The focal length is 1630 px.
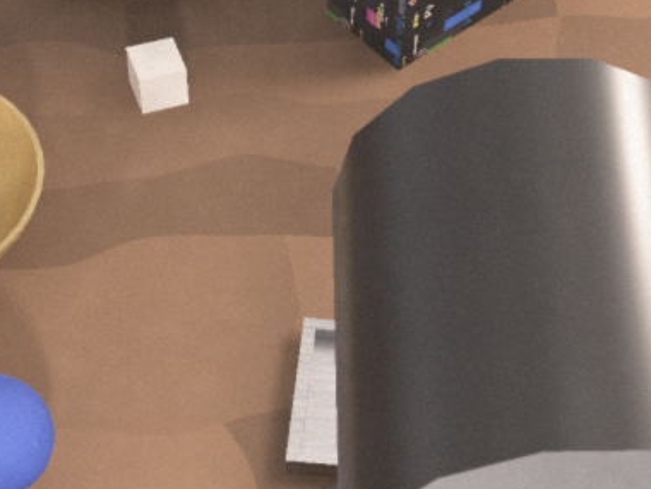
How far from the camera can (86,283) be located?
826mm

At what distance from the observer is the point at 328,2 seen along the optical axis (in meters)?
0.945

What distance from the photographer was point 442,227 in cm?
30.9

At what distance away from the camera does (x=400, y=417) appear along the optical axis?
29.2cm

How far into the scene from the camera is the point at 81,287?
2.705 feet

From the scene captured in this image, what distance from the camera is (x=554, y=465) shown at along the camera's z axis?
274 mm

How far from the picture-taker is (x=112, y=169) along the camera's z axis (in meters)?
0.874
